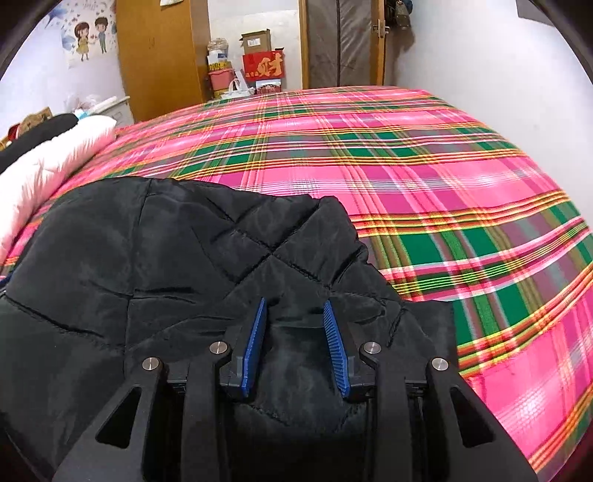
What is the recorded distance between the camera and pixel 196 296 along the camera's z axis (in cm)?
13.9

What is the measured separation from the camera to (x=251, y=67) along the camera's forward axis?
171.4 centimetres

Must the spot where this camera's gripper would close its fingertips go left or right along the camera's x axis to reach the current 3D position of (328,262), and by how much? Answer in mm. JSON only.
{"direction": "right", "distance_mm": 22}

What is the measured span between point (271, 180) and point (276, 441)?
262 mm

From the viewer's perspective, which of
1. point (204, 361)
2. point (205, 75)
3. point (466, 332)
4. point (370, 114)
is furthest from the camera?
point (205, 75)

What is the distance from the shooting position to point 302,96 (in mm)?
662

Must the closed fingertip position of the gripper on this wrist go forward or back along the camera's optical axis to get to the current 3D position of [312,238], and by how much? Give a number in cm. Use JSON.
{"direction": "forward", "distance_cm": 2.8}

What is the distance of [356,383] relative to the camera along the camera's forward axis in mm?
62

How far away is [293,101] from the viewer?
0.605 metres

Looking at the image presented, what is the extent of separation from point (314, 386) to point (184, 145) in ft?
1.647

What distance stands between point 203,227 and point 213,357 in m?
0.108

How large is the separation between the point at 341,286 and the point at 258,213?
80 mm

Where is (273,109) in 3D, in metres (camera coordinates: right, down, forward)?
(-0.059, -0.387, 0.548)

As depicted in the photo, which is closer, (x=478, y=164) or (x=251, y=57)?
(x=478, y=164)

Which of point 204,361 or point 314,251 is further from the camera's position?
point 314,251

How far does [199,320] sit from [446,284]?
18.6 cm

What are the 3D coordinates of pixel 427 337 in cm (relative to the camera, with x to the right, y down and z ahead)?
(7.9, 5.3, 11.1)

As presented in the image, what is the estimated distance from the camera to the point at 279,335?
0.117 metres

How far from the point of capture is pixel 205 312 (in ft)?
0.438

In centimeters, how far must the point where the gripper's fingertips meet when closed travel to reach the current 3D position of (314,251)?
4.4

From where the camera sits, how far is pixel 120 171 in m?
0.386

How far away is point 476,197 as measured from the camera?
21.9 cm

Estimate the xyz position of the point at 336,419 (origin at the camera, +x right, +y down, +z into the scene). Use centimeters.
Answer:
(1.8, 7.4, 7.7)

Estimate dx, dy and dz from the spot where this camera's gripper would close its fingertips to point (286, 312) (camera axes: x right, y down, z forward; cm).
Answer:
(-0.6, 0.1, 0.2)

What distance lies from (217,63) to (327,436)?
253.7 centimetres

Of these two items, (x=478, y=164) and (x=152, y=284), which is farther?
(x=478, y=164)

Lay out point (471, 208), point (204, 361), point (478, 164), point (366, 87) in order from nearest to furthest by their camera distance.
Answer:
point (204, 361), point (471, 208), point (478, 164), point (366, 87)
